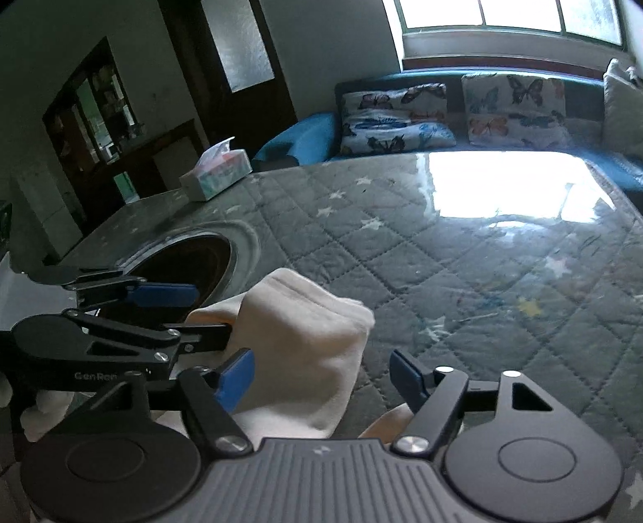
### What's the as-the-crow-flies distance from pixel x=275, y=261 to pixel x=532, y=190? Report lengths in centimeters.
31.9 cm

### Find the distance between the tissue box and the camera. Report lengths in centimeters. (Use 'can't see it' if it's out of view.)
54.3 cm

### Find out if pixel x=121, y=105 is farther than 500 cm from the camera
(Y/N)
N

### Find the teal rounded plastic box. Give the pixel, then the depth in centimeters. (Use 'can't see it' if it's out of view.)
can't see it

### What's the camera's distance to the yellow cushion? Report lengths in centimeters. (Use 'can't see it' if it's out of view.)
can't see it

